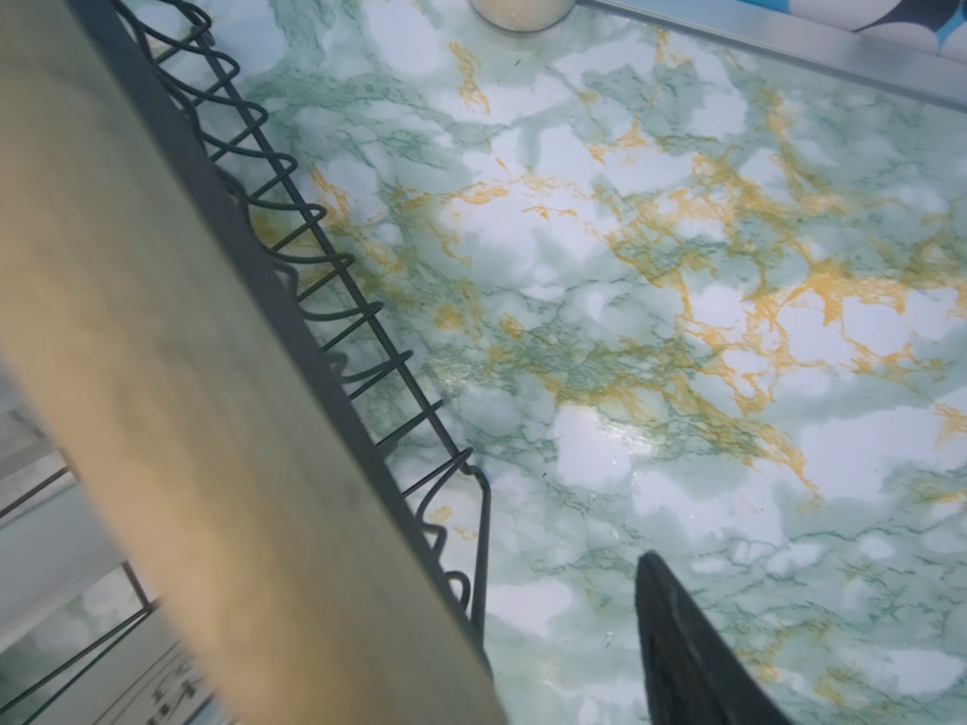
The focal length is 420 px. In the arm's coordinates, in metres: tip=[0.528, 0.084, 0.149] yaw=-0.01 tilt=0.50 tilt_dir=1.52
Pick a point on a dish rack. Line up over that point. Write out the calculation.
Dish rack: at (193, 70)
Going straight down, the gripper lands at: (511, 449)
Gap right in the picture ≈ -0.174 m
Gap up in the picture ≈ 0.187 m
Picture right, in the arm's axes = (cos(yaw), sin(yaw)) = (cos(-0.01), sin(-0.01)) = (1.000, -0.010)
Picture up, in the arm's axes = (-sin(yaw), cos(yaw)) = (0.010, 1.000)
Move = gap right × picture right + gap up × picture up = -0.174 × (1.000, -0.010) + 0.187 × (0.010, 1.000) = (-0.172, 0.189) m
Target = tip + move = (0.528, 0.084) + (-0.172, 0.189) = (0.356, 0.273) m
Length of the move = √((-0.172)² + 0.189²) = 0.256 m
Lined up before the move (within 0.02 m)? 0.256 ≥ 0.02, so no
